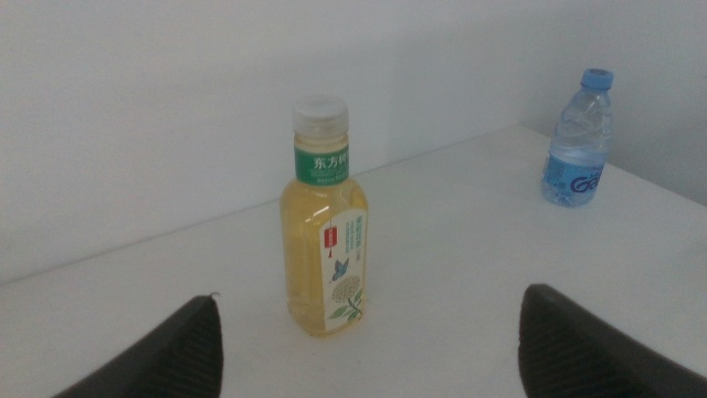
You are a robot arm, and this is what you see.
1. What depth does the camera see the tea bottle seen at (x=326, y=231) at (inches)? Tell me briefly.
Around 14.8 inches.
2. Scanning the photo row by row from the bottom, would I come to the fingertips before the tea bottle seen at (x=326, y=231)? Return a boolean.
True.
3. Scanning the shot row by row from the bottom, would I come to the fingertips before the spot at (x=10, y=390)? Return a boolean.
False.
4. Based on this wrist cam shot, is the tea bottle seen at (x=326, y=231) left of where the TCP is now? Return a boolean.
True
